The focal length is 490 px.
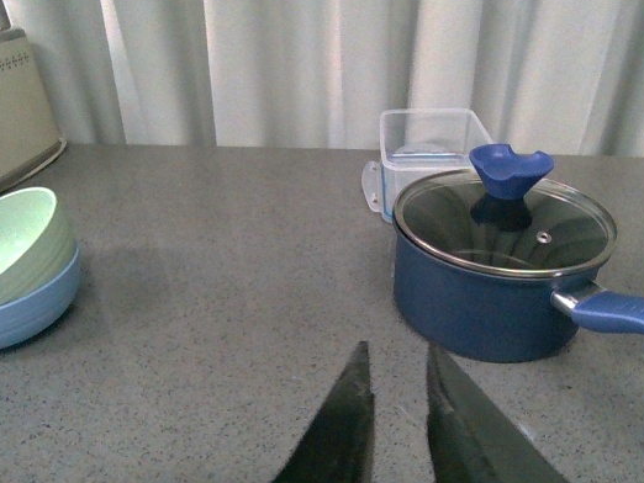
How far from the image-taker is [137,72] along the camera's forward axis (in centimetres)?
72.7

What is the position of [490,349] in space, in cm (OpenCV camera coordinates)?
(12.3, 7.9, 35.1)

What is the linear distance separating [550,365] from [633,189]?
0.389m

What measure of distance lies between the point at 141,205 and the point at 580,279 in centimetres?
49.7

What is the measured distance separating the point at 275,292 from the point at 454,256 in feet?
0.601

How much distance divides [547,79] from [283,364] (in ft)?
1.866

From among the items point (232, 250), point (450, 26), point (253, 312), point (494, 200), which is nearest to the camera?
point (494, 200)

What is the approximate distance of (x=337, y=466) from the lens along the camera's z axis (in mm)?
66

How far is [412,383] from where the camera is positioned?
347 millimetres

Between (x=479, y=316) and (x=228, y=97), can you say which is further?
(x=228, y=97)

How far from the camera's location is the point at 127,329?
0.409 metres

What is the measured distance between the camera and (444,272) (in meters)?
0.333

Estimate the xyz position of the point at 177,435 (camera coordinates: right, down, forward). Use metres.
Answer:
(-0.093, 0.125, 0.318)

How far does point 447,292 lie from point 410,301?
0.159ft

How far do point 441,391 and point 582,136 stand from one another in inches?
29.92

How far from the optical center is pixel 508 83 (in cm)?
71.3

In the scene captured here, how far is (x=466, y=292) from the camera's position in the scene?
12.95 inches

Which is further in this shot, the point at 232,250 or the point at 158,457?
the point at 232,250

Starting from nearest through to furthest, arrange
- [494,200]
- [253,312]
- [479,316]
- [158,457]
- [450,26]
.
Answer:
[158,457]
[479,316]
[494,200]
[253,312]
[450,26]

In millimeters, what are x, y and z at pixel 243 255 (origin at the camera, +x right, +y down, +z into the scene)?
(-79, 15, 503)

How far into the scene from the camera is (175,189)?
2.136ft

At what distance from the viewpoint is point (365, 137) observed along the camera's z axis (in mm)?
754
